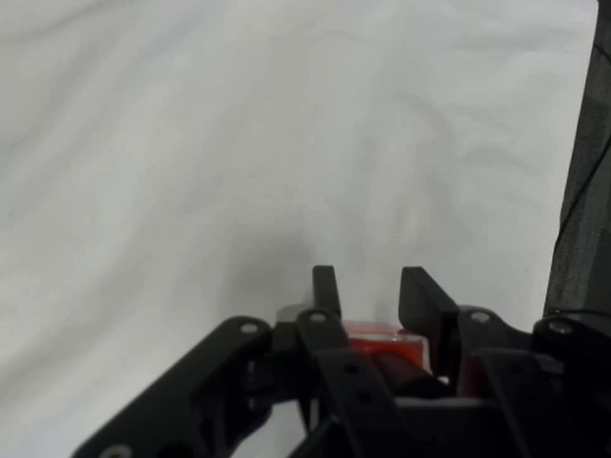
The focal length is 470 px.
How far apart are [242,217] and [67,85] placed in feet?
0.28

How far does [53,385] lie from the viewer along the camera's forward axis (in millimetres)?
181

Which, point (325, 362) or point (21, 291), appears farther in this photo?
point (21, 291)

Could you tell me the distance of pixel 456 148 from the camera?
0.22m

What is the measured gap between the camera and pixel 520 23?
0.23 meters

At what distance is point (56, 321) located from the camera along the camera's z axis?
0.18 metres

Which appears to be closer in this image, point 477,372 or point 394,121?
point 477,372

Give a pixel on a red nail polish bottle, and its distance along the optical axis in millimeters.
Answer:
(391, 345), 138 millimeters

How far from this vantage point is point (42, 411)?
18.1 cm

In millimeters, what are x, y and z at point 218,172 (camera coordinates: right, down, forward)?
(-37, -24, 195)

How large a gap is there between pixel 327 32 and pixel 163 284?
0.13 m

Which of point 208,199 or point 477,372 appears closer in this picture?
point 477,372

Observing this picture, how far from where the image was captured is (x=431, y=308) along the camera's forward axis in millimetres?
143

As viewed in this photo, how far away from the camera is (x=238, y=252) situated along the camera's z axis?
19.8 centimetres

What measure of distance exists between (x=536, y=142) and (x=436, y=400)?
0.18 metres

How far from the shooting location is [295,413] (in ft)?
0.67

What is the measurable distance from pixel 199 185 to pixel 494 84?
0.482ft

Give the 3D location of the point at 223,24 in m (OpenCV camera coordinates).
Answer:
(-0.034, -0.086, 0.195)
